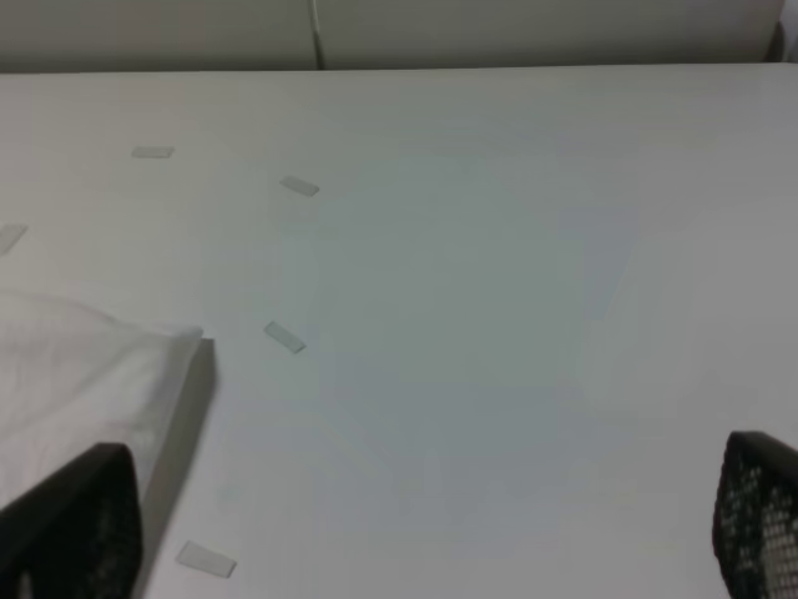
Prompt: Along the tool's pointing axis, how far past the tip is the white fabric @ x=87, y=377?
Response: about 25cm

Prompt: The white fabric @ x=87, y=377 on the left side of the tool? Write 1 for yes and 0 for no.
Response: 1

